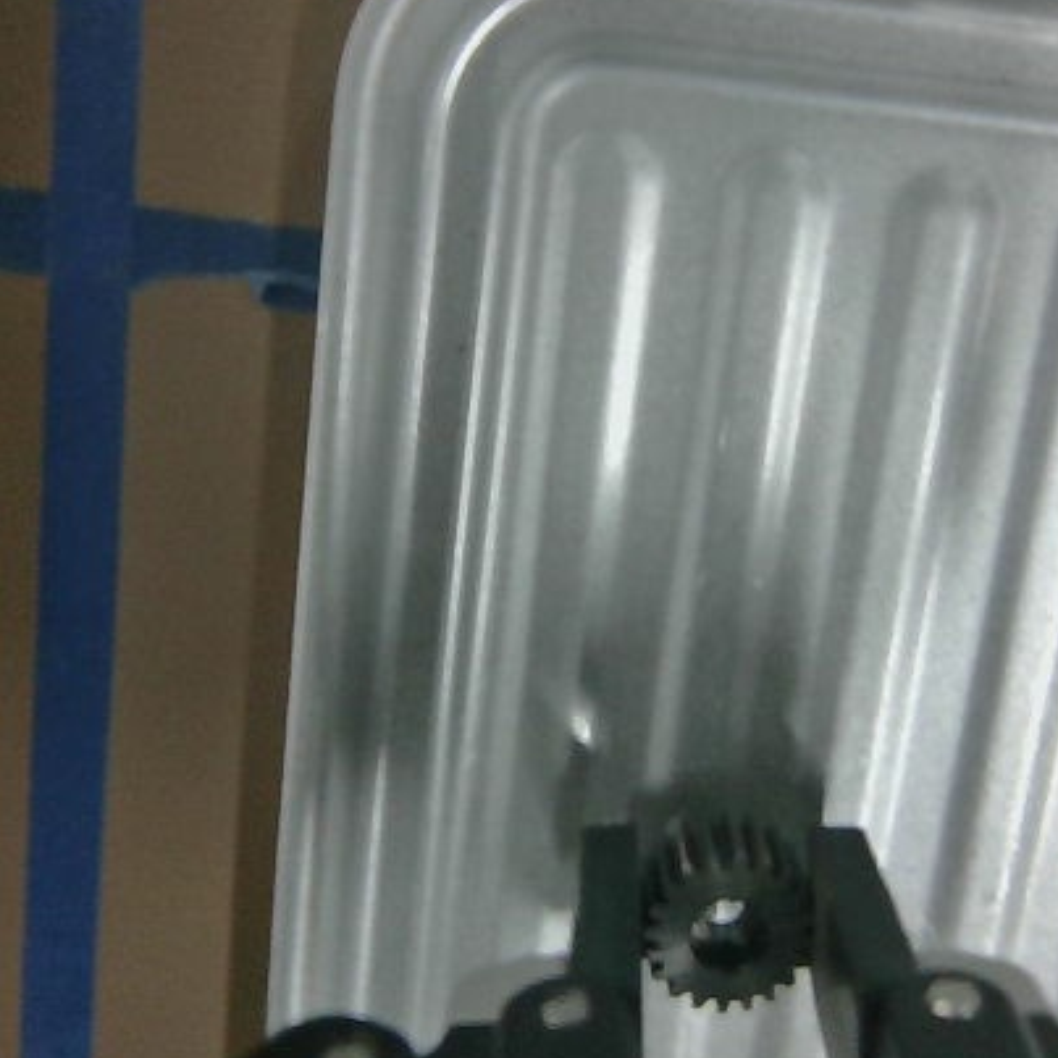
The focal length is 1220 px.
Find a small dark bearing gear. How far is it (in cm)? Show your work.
Pixel: (728, 886)
Endpoints: (728, 820), (728, 1004)
Size in the image = 1004 - 820 = 184 px
Physical size ~ 2.1 cm
Depth = focal length * physical size / size in the image = 1220 * 2.1 / 184 = 13.9 cm
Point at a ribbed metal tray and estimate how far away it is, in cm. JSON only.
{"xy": [893, 379], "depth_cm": 15.0}
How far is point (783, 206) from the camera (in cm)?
14.5
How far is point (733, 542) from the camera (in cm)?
15.3
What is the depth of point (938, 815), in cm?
16.1
